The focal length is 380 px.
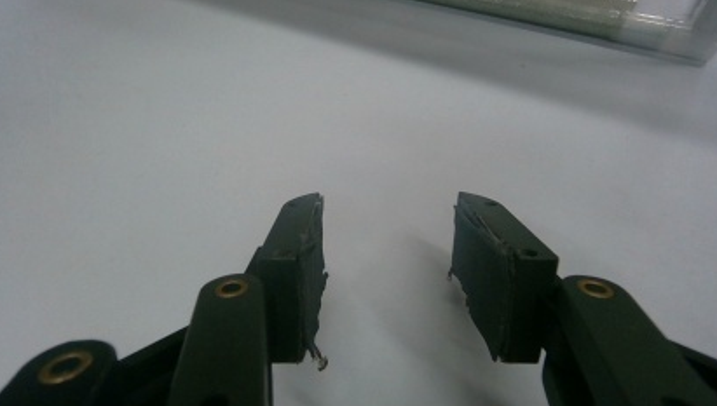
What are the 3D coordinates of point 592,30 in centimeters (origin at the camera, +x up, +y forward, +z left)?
(7.5, 16.3, -10.1)

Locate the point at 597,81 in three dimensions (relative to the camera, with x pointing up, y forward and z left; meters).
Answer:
(0.049, 0.152, -0.097)

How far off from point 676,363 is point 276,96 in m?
0.167

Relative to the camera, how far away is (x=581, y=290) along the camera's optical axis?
0.066 metres

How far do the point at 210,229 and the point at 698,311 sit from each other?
156 mm

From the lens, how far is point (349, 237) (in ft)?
0.433

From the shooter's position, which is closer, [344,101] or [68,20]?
[344,101]

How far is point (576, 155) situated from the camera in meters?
0.135

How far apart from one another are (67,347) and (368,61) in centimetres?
16.1

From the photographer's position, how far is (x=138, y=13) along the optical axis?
0.795ft

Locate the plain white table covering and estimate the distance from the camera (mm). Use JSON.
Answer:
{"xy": [163, 124], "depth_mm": 180}

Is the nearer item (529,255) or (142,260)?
(529,255)

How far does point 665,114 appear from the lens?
0.139m

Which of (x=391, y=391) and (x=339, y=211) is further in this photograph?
(x=339, y=211)

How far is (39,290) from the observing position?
0.140 metres

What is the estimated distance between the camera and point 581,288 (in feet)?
0.217

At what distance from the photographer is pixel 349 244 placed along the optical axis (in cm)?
13.1

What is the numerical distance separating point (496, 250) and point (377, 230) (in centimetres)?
6.1
